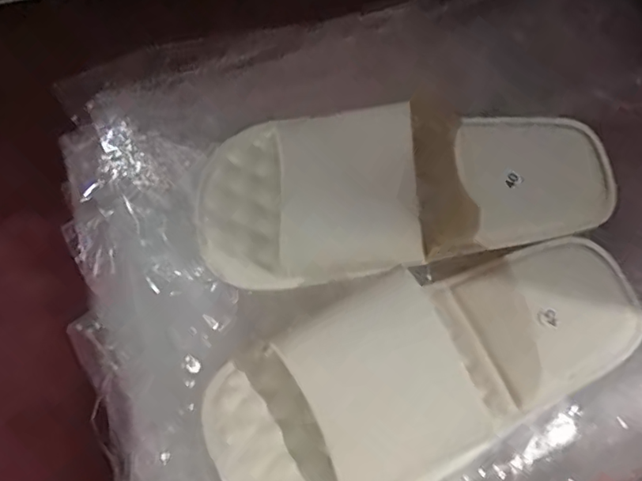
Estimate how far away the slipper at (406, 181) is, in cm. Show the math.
Edge pixels: (195, 221), (605, 152)
Physical size across the line of sight ≈ 26.6 cm
Apparent size = sqrt((605 - 195)^2 + (221 - 152)^2) = 416 px
Focal length ≈ 570 px
Distance from the camera = focal length * physical size / apparent size = 570 * 26.6 / 416 = 36.4 cm
